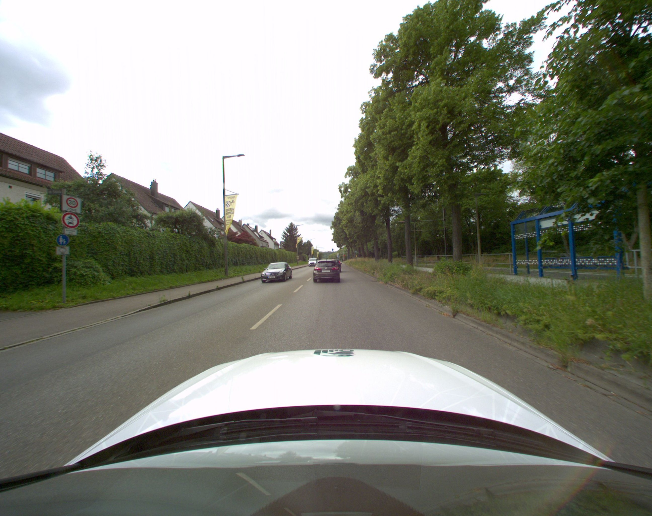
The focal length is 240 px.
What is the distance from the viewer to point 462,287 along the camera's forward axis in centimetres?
658

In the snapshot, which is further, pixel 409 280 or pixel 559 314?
pixel 409 280

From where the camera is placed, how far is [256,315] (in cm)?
702

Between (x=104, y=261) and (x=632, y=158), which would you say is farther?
(x=104, y=261)

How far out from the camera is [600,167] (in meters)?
5.28

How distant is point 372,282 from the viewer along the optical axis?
626 inches

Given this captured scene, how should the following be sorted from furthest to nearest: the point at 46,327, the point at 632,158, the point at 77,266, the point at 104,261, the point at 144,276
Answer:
1. the point at 144,276
2. the point at 104,261
3. the point at 77,266
4. the point at 46,327
5. the point at 632,158

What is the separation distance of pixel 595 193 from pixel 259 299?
32.1 feet

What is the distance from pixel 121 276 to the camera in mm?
13286

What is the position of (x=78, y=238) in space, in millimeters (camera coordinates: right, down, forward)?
(-11806, -852, 11447)

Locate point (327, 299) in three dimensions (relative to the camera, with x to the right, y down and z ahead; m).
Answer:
(-0.10, 1.60, 9.12)

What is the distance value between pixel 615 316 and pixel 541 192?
8.38 feet

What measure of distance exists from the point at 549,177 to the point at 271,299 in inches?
348

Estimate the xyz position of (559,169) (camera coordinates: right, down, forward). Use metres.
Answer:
(4.13, -1.56, 4.41)

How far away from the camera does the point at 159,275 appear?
52.5 ft

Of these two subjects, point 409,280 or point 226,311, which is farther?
point 409,280

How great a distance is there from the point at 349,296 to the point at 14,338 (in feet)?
29.9

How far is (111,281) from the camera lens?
12.1m

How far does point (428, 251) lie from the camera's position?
2206 inches

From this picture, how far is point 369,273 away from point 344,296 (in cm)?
1267

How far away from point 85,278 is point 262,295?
7.77m

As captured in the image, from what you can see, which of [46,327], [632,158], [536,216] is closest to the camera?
[632,158]

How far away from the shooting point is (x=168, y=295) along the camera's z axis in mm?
11662
